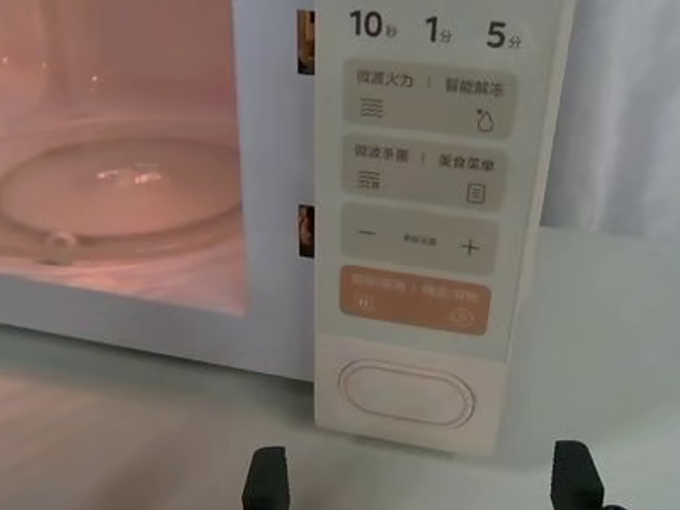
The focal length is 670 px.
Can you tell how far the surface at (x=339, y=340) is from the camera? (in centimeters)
27.7 centimeters
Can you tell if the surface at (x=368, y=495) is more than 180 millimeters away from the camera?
yep
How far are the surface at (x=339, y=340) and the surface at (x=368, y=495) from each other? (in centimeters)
6.9 centimeters
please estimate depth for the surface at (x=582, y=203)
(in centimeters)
59.9 centimeters
